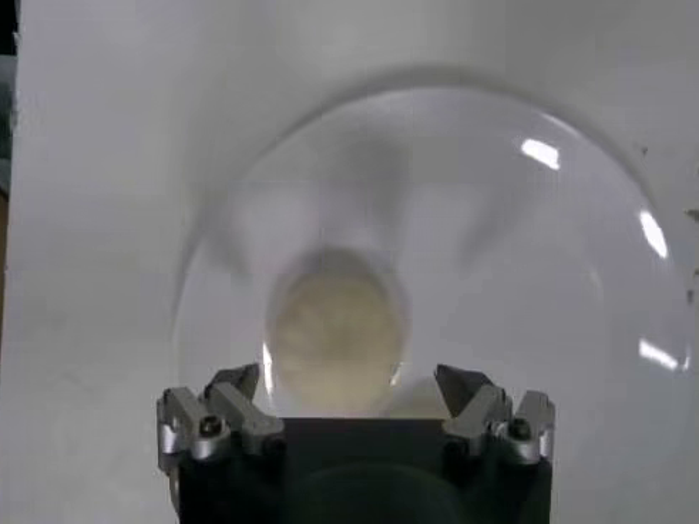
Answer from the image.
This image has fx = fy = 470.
[request] What's the camera depth reading for point (134, 70)? Tell me briefly.
[reply] Depth: 11.0 inches.
[request] What's the range from the camera to the baozi at pixel (336, 332)? Tell me briefly.
[reply] I'd say 11.6 inches.
[request] Judge whether point (449, 331) lies more than 20 inches away from the camera. Yes or no?
[reply] no
[request] How far back from the lens is point (403, 59)? Tell me briefly.
[reply] Approximately 11.7 inches.
[request] How far is point (201, 185) from where the picture was taken? Tell me briefly.
[reply] Roughly 11.3 inches from the viewpoint.
[request] For this image, determine the depth of point (36, 207). Tell me briefly.
[reply] 10.9 inches from the camera.
[request] What's the distance from my viewpoint to point (255, 205)? Tell me briefly.
[reply] It's about 10.7 inches away.
[request] What's the length of the vector from point (134, 70) to the baozi at pixel (336, 332)? Tell me briefly.
[reply] 8.1 inches or so.
